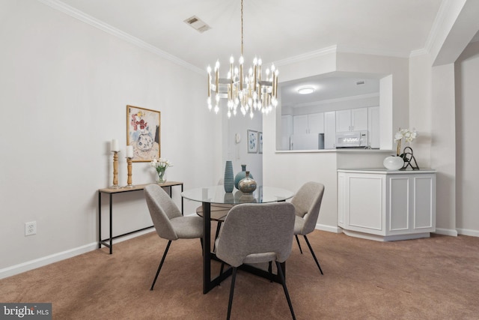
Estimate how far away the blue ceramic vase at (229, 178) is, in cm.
219.9
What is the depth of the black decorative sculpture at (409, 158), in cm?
324.0
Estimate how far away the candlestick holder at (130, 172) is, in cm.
282.4
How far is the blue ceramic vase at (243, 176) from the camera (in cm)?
219.5
